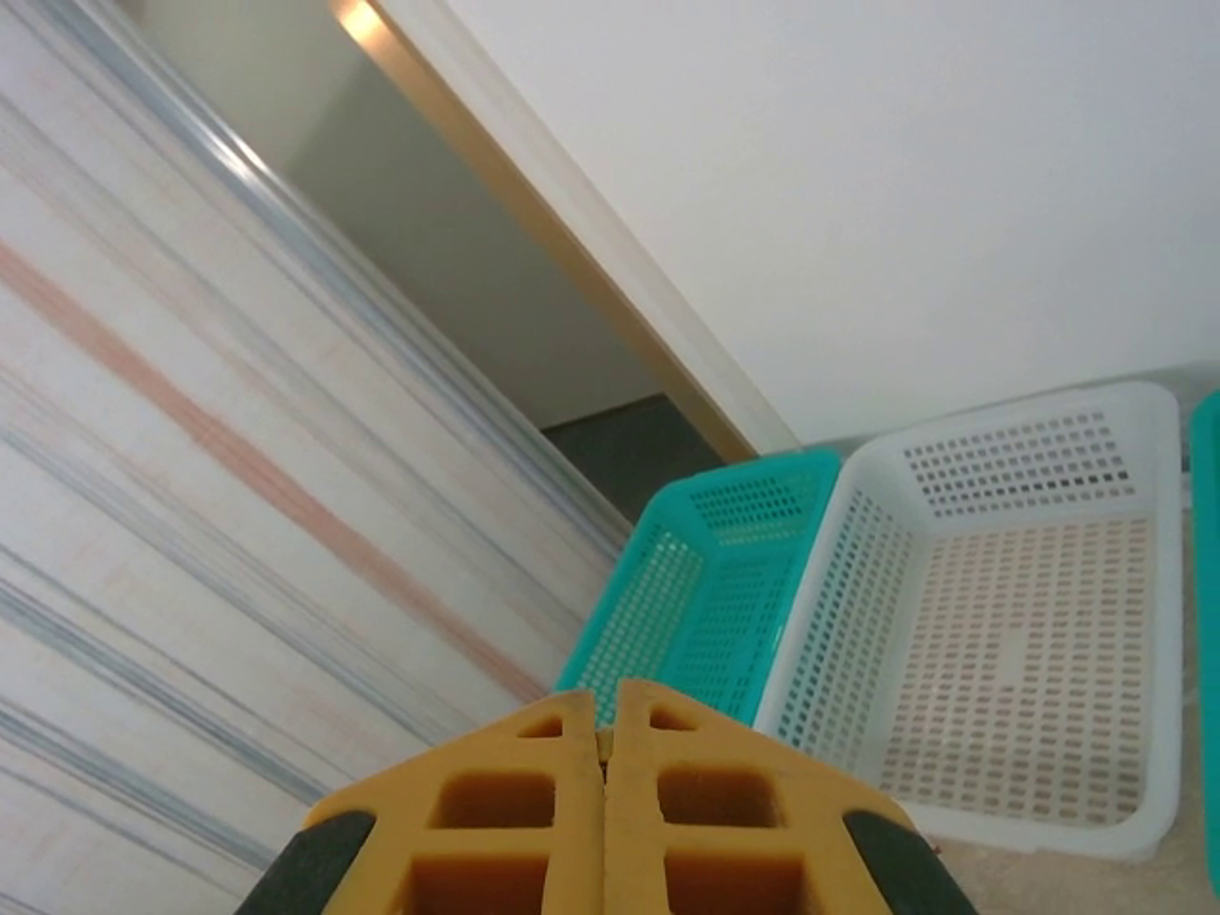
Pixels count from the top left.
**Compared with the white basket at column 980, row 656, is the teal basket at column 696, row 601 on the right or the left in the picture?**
left

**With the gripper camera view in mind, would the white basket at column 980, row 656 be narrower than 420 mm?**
yes

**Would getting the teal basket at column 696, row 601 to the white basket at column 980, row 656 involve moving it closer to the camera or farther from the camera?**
closer

